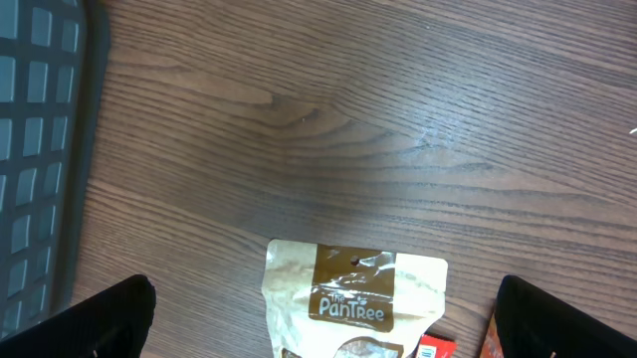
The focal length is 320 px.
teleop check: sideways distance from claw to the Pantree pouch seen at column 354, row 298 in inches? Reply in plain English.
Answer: Something like 1 inch right.
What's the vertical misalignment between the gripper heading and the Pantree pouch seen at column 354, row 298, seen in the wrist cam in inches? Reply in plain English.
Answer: That's 5 inches down, gripper frame.
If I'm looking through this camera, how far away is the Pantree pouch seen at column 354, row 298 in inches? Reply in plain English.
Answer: Looks like 11 inches.
